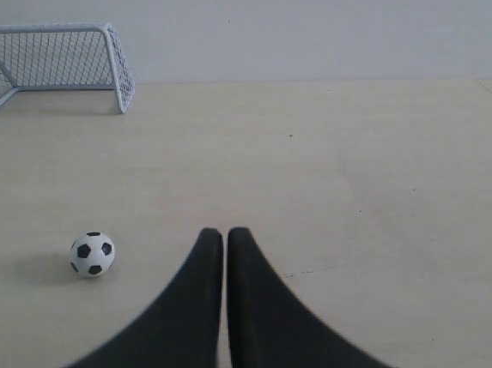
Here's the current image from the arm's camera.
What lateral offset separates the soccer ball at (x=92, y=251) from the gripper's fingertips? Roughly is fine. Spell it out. Left eleven centimetres
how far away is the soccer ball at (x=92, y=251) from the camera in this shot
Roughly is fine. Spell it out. Thirty-four centimetres
